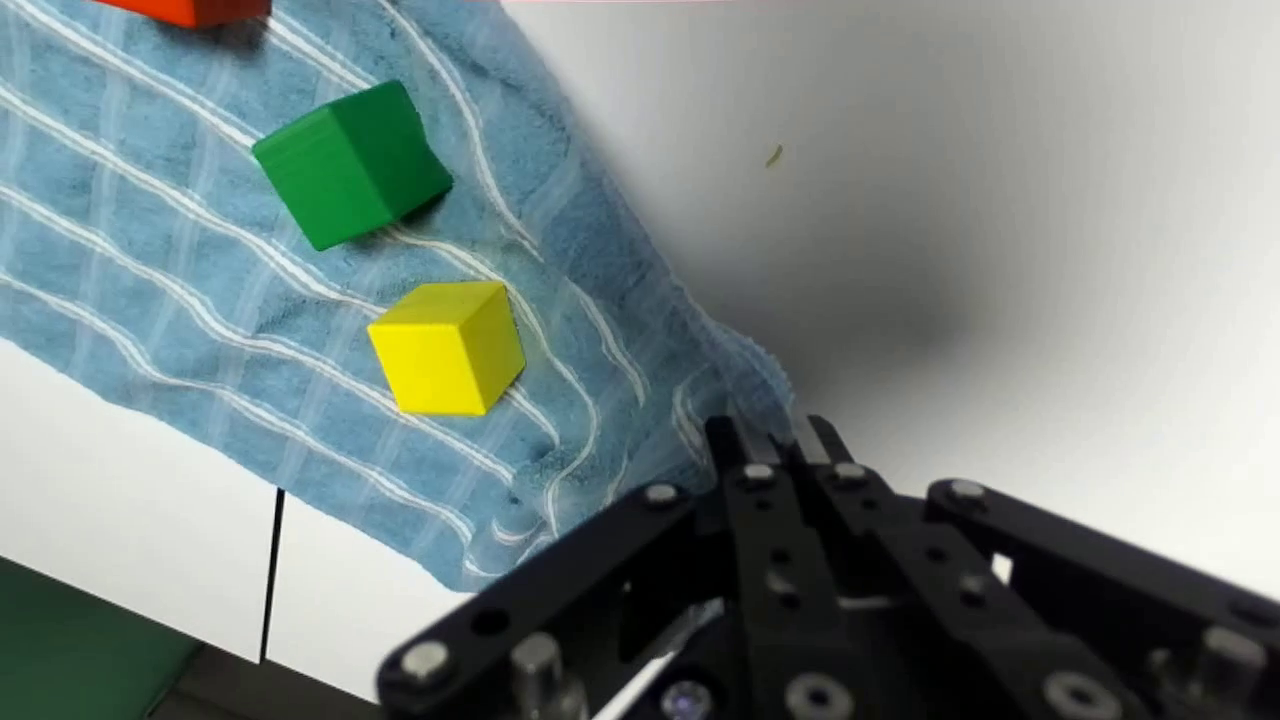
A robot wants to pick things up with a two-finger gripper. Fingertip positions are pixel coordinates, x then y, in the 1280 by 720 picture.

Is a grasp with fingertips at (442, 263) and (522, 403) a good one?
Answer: Yes

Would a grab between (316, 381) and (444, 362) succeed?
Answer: No

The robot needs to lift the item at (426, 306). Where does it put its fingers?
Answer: [[381, 287], [527, 387]]

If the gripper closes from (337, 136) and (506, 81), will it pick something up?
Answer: No

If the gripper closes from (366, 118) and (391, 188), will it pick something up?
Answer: No

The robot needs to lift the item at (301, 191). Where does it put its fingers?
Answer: [[321, 91], [411, 223]]

